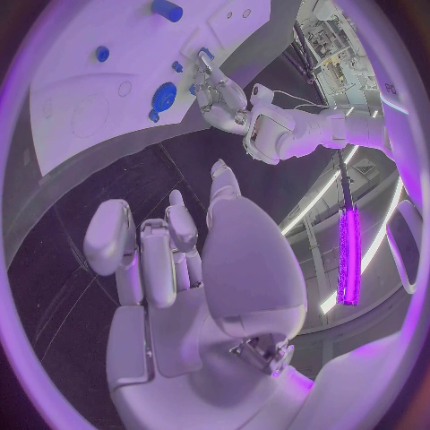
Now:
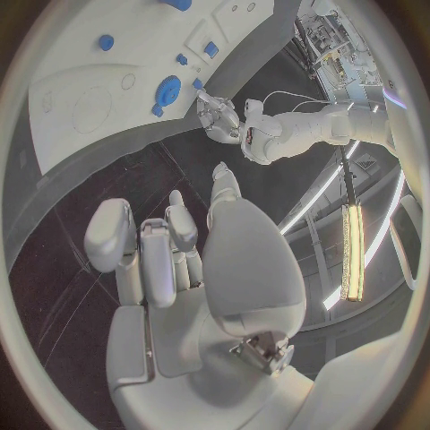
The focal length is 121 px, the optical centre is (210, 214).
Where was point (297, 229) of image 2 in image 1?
[296, 233]
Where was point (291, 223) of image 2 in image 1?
[289, 226]
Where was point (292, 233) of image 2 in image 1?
[290, 236]
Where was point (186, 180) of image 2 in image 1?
[185, 182]
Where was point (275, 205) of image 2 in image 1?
[273, 208]
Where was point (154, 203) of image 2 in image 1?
[153, 203]
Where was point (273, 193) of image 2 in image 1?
[271, 196]
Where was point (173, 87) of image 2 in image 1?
[169, 93]
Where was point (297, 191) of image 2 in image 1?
[295, 194]
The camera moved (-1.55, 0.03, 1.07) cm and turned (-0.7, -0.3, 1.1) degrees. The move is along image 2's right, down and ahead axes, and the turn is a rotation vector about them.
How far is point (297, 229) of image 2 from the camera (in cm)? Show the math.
Match in image 1: (296, 233)
Lens distortion: too large to triangulate
Estimated depth ~ 242.4 cm
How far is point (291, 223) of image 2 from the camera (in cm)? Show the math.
Match in image 1: (289, 226)
Lens distortion: too large to triangulate
Estimated depth ~ 206.2 cm
